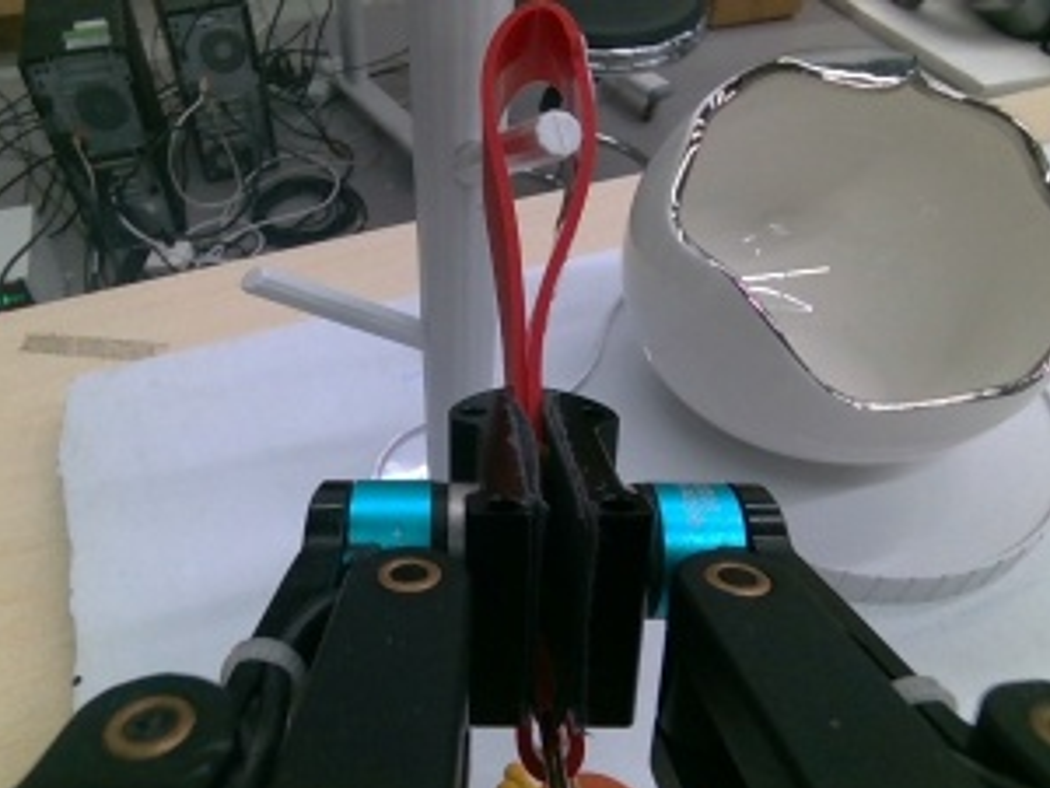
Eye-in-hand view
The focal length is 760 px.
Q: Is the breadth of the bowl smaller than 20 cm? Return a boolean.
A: True
